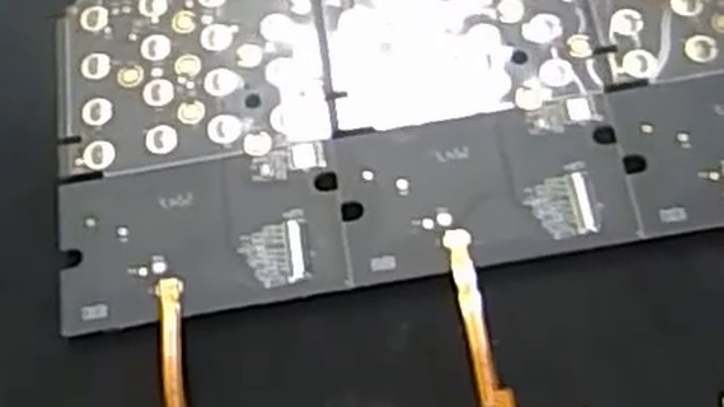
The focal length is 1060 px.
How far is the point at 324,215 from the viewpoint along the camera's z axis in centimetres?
20.9

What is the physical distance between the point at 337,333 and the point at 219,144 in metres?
0.05

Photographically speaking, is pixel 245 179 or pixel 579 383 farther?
pixel 245 179

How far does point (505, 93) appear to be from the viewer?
215mm

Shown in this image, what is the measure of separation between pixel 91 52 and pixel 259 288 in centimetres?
6.6

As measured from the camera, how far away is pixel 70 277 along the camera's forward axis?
0.689ft

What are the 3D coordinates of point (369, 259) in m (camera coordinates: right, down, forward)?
(0.001, 0.011, 0.204)

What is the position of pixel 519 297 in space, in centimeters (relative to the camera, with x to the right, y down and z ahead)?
(3.0, 1.8, 20.0)

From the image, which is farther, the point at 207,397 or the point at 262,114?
the point at 262,114

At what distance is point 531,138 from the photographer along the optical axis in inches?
8.27

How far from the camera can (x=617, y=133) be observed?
20.8cm

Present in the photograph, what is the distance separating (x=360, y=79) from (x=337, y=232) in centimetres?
3.4

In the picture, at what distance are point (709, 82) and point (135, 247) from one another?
0.390ft

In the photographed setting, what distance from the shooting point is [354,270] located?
0.668 feet

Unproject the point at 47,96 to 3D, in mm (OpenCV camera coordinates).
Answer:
(-67, -23, 228)

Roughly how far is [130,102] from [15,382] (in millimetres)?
61

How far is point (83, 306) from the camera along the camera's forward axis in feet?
0.68

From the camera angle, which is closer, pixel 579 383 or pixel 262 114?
pixel 579 383

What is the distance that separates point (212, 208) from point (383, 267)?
0.120 ft

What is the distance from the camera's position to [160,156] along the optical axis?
21.8 centimetres

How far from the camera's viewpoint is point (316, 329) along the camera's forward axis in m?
0.20
